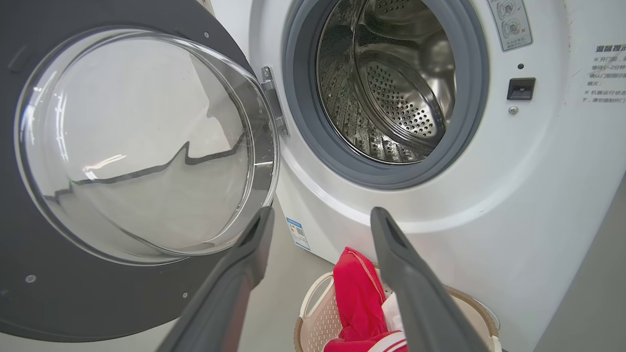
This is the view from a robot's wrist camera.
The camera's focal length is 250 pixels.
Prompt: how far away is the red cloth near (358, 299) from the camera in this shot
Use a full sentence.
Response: The red cloth near (358, 299) sits 49 cm from the camera.

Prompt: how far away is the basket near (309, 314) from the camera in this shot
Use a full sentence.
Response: The basket near (309, 314) sits 45 cm from the camera.

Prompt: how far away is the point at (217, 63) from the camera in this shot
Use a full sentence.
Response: The point at (217, 63) sits 39 cm from the camera.

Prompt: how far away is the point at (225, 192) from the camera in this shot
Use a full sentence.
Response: The point at (225, 192) sits 42 cm from the camera.

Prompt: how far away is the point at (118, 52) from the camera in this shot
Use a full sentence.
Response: The point at (118, 52) sits 28 cm from the camera.

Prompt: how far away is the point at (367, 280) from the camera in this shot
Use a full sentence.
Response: The point at (367, 280) sits 50 cm from the camera.

